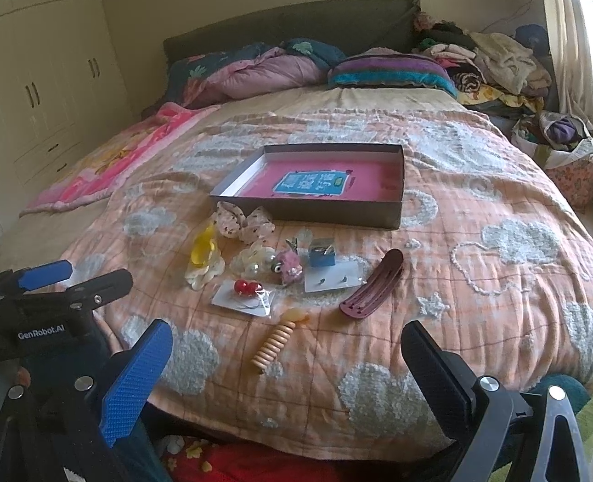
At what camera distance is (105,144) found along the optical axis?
131.0cm

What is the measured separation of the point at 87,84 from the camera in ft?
5.98

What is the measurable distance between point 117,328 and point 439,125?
2.840 feet

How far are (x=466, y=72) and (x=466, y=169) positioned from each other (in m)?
1.33

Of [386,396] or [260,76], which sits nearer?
[386,396]

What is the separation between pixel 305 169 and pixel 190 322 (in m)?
0.37

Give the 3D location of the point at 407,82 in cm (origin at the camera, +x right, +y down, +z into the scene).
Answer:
(52.6, -74.4, 110.6)

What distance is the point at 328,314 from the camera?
0.948 ft

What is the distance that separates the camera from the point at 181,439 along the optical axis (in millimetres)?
306

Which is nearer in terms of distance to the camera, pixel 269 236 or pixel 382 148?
pixel 269 236

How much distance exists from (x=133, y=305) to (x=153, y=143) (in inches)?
31.82

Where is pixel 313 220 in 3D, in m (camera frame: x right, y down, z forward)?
(0.025, -0.030, 0.402)

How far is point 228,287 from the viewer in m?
0.33

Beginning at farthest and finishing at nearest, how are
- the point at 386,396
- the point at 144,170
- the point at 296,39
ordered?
the point at 296,39 > the point at 144,170 > the point at 386,396

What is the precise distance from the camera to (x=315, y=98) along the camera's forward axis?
110.4 centimetres

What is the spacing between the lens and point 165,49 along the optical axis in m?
1.96

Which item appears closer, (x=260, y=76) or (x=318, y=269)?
(x=318, y=269)

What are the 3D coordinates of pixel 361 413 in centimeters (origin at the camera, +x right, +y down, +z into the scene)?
(6.4, 16.7, 23.2)

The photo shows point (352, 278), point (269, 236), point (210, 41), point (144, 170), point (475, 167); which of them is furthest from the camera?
point (210, 41)

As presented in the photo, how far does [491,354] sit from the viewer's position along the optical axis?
0.22 metres

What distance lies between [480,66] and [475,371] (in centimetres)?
181.9

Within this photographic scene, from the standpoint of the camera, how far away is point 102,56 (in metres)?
1.89

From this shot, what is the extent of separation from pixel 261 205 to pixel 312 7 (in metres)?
2.19
